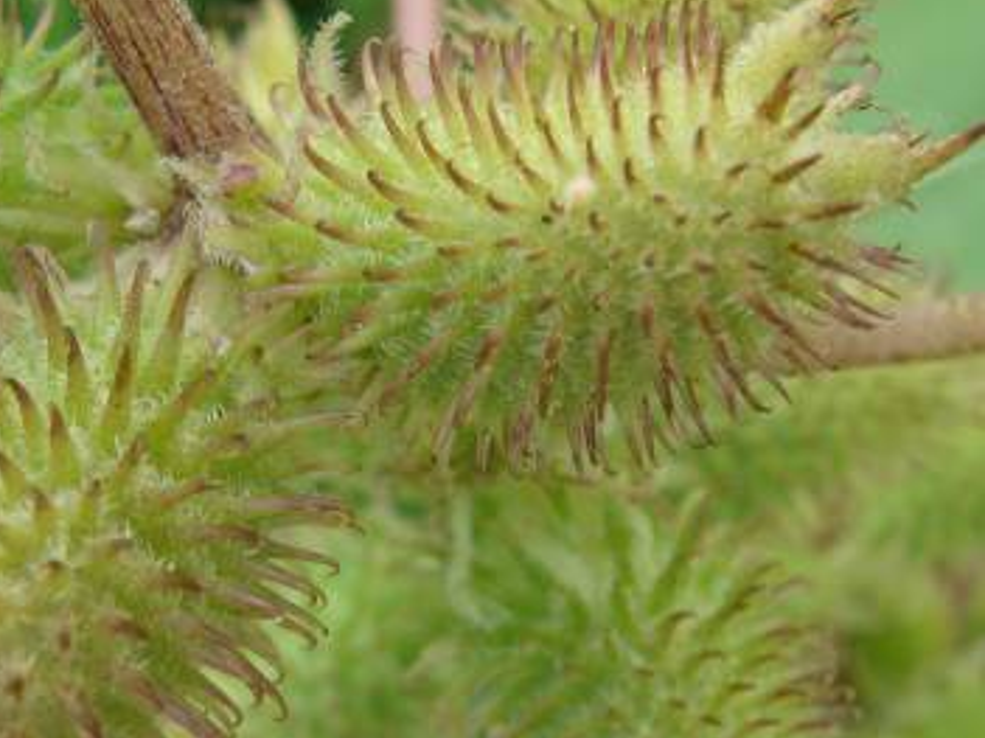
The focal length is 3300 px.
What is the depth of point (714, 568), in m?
0.136
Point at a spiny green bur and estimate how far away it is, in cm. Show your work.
Location: (573, 234)
Edge pixels: (242, 290), (972, 138)
Apparent size = sqrt((972 - 242)^2 + (290 - 138)^2) = 746 px
Actual size ≈ 2.6 cm
Distance = focal length * actual size / apparent size = 3300 * 2.6 / 746 = 11.5 cm
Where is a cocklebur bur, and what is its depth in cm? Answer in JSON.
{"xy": [658, 728], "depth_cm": 13.1}
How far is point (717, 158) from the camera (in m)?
0.113
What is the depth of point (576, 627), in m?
0.135
